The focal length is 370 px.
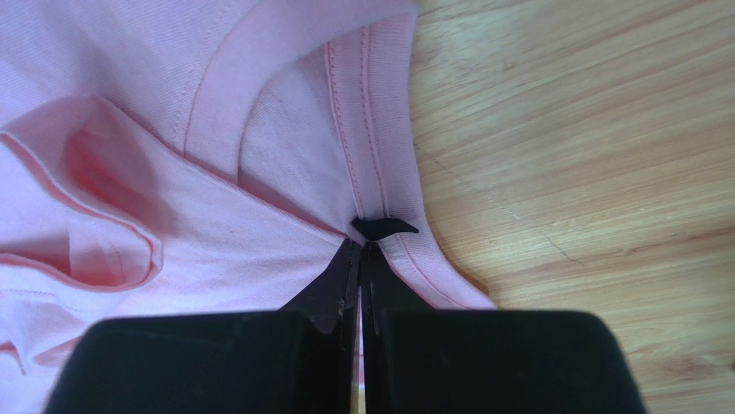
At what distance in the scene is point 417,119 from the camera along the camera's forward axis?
4.46 inches

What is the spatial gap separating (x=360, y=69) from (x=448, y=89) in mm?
26

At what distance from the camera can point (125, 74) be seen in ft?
0.343

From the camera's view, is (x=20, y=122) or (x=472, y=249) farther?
(x=472, y=249)

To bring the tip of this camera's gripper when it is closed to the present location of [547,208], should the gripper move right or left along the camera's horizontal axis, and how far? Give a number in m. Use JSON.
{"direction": "right", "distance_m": 0.070}

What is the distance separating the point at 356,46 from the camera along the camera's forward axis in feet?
0.324

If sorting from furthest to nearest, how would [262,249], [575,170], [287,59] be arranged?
1. [262,249]
2. [575,170]
3. [287,59]

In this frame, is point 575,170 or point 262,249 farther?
point 262,249

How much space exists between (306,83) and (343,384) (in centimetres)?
7.9

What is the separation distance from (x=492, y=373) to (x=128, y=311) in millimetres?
196

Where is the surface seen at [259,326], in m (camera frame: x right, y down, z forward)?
(-0.009, 0.011, 0.034)

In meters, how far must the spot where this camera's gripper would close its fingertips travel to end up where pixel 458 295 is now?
0.053

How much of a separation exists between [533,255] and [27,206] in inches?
7.76

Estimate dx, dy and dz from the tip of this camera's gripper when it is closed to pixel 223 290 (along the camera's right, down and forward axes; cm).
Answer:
(-6.2, 2.1, 1.6)

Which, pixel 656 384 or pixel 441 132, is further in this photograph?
pixel 656 384

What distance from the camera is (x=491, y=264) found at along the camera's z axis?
160 millimetres

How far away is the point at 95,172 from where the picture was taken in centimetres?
12.3

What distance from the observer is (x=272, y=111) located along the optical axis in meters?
0.111

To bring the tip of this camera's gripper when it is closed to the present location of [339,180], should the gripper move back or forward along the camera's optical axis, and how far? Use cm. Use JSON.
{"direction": "back", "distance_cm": 2.3}

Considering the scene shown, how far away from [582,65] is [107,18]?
0.128 meters

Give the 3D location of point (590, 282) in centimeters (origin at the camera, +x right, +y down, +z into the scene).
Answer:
(10.4, 3.5, 16.8)

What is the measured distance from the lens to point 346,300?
0.087 metres

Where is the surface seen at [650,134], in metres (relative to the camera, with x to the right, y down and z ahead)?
(0.092, -0.023, 0.117)

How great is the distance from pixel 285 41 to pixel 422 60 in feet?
0.123

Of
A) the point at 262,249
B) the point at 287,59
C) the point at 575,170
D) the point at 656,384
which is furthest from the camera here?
the point at 656,384

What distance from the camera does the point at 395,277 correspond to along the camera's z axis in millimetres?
103

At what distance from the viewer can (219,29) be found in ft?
0.316
